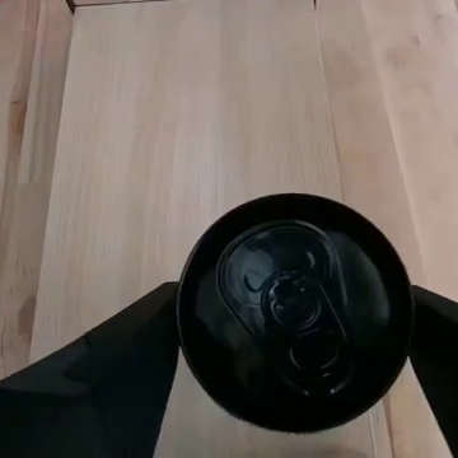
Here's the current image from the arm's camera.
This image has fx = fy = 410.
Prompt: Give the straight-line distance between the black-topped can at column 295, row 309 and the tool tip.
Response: 1.8 cm.

